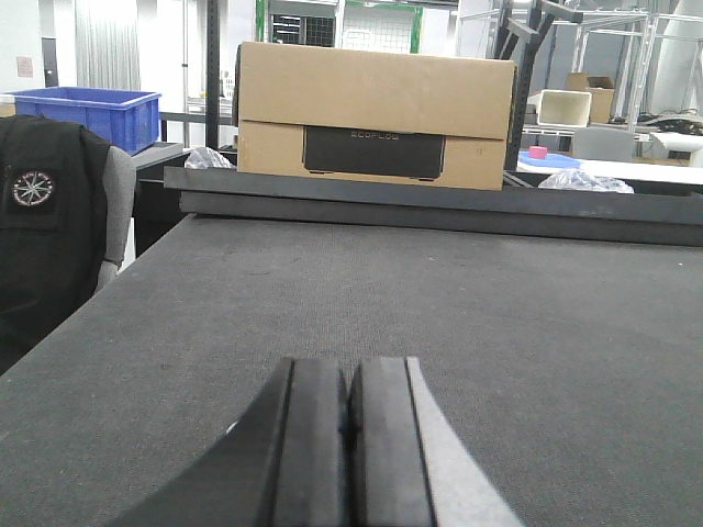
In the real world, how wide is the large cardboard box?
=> Approximately 21 centimetres.
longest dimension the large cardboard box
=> Approximately 47 centimetres.
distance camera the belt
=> Approximately 68 centimetres.
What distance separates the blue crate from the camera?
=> Approximately 152 centimetres.
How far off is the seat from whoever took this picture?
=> Approximately 113 centimetres.
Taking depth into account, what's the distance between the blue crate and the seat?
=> Approximately 55 centimetres.
